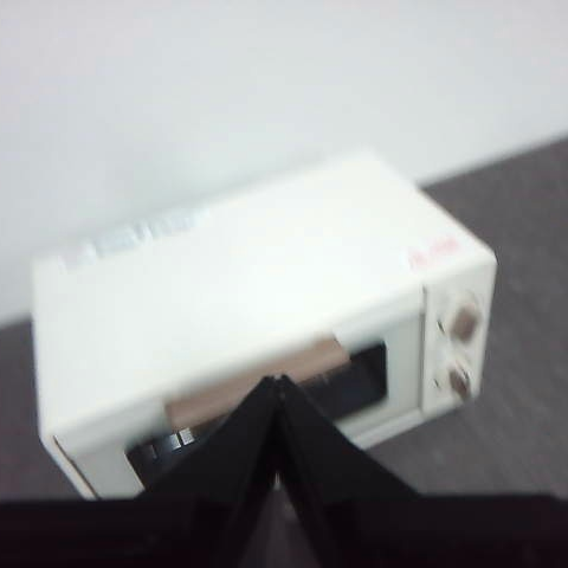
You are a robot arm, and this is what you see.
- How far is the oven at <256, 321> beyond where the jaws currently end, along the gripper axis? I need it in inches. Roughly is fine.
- 10 inches
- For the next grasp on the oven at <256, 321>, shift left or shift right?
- left
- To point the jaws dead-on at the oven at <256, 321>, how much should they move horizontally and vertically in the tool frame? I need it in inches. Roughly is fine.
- 1 inch left / 4 inches down
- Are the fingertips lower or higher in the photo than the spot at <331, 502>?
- higher
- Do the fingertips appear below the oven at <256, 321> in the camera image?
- yes
